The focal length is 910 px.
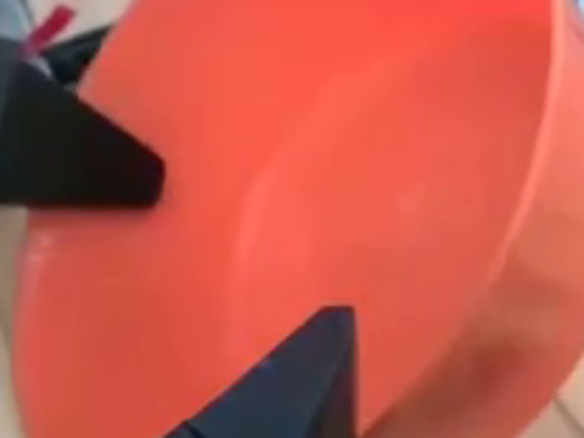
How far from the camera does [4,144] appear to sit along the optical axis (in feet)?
0.593

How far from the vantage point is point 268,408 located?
7.9 centimetres

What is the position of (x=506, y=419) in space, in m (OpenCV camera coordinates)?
(0.032, 0.030, 0.133)

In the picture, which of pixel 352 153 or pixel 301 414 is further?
pixel 352 153

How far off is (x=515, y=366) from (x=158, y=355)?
8.9cm

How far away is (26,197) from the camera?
0.186m

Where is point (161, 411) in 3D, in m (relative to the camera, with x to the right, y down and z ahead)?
(-0.024, 0.037, 0.181)

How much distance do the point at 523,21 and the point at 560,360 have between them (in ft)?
0.225

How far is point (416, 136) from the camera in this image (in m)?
0.186

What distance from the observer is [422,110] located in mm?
187

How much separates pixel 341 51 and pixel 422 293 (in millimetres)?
60

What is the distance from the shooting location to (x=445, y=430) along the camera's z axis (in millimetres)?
125

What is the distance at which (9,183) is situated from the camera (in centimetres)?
18.3

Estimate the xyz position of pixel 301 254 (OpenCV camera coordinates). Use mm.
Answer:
(3, 7, 197)

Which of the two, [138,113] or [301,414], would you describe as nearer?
[301,414]

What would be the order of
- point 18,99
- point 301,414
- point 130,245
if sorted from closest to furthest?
point 301,414, point 18,99, point 130,245

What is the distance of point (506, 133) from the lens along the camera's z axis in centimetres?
16.9

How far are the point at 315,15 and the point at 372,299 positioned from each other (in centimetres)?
6.4

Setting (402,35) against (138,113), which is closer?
(402,35)

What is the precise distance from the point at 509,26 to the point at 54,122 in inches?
3.58

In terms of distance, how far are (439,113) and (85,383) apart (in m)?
0.087

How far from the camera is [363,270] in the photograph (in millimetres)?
183

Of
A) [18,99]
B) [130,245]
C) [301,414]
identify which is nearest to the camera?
[301,414]
